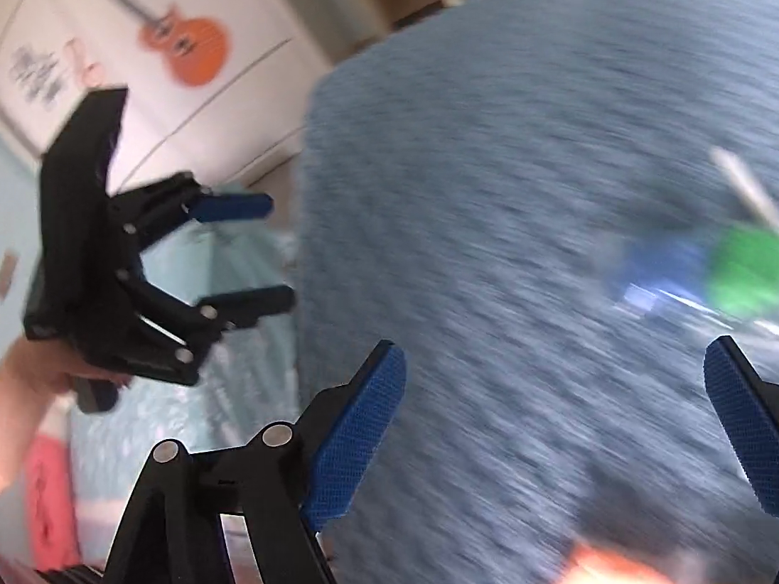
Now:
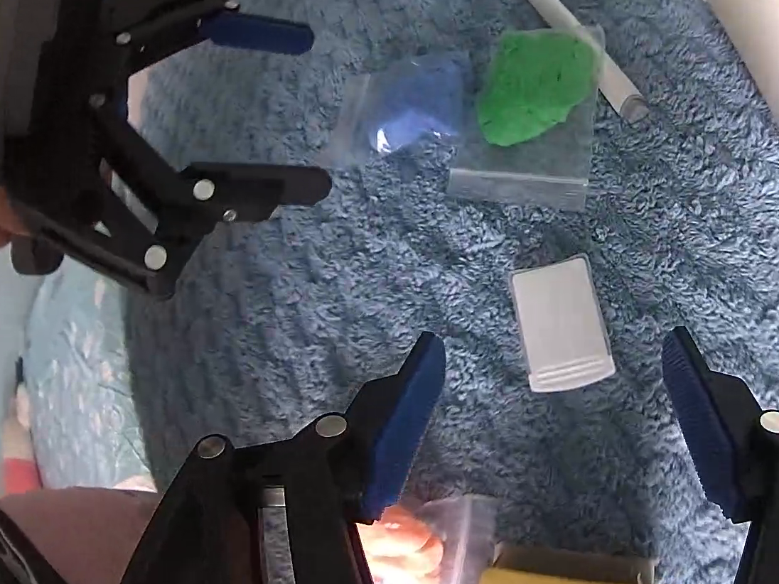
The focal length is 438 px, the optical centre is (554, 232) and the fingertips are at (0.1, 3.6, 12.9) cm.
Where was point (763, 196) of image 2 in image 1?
out of view
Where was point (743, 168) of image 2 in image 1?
out of view
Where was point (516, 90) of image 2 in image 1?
[743, 275]
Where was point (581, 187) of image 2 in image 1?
out of view
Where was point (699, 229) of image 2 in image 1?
out of view
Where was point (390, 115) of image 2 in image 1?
[646, 279]
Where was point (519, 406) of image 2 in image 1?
[731, 491]
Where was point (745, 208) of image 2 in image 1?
out of view
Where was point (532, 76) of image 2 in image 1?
[754, 265]
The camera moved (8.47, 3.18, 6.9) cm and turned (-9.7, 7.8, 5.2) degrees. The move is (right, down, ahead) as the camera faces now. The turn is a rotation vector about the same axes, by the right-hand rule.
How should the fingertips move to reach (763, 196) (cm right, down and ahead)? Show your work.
Match in image 1: out of view, so can't triangulate
Estimated depth ~ 15.0 cm
Right of the camera ~ 7.8 cm
Down from the camera ~ -1.4 cm
Offset = (right, down, depth) - fingertips = (7.8, -1.4, 15.0) - (0.1, 3.6, 12.9) = (7.7, -5.0, 2.1) cm
If I closed now, would that point be between the fingertips? no
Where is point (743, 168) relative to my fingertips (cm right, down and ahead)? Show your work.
Match in image 1: out of view, so can't triangulate
Estimated depth ~ 15.4 cm
Right of the camera ~ 7.2 cm
Down from the camera ~ -2.4 cm
Offset = (right, down, depth) - fingertips = (7.2, -2.4, 15.4) - (0.1, 3.6, 12.9) = (7.1, -6.0, 2.5) cm
If I closed now, would that point be between the fingertips? no
